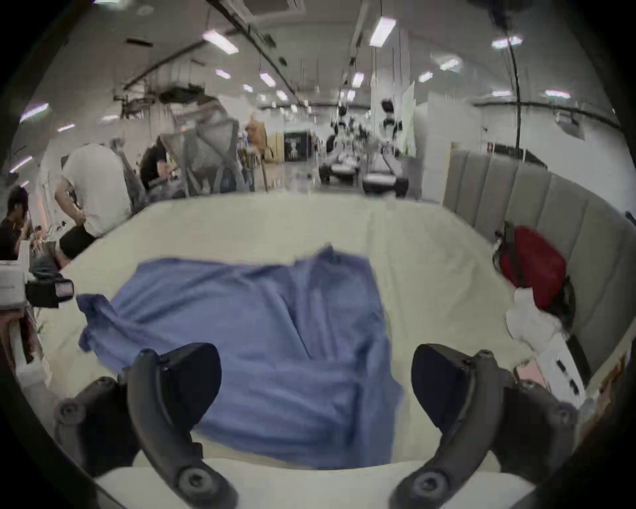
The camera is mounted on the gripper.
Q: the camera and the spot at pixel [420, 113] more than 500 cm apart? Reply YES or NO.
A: NO
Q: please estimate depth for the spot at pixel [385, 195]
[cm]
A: Approx. 258.1 cm
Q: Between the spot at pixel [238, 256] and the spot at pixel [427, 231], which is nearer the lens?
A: The spot at pixel [238, 256]
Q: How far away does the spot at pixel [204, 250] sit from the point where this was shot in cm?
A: Approx. 47.5 cm
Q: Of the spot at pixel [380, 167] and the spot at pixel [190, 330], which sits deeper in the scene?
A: The spot at pixel [380, 167]
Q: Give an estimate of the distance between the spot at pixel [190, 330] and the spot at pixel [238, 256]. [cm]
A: Approx. 23.4 cm
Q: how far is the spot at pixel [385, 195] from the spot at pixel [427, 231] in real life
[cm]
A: Approx. 221.7 cm
